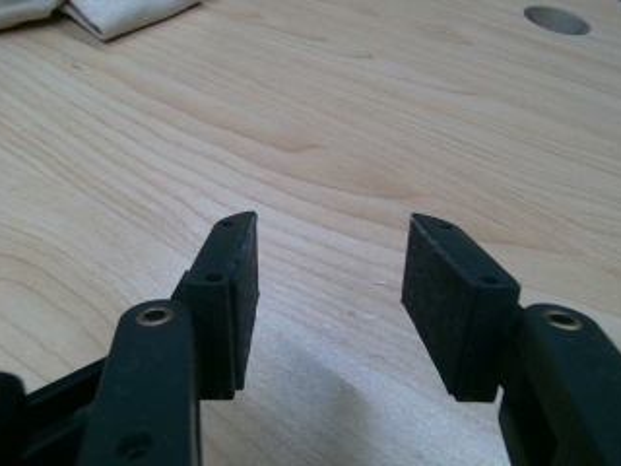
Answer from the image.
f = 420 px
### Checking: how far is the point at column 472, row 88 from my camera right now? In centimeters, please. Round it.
approx. 25 cm

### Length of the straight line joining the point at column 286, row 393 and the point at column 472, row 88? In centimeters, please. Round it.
approx. 21 cm

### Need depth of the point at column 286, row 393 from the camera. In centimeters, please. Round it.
approx. 12 cm

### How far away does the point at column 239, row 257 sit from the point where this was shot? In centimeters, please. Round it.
approx. 8 cm

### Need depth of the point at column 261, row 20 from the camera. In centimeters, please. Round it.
approx. 27 cm

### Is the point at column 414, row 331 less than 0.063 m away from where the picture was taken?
no

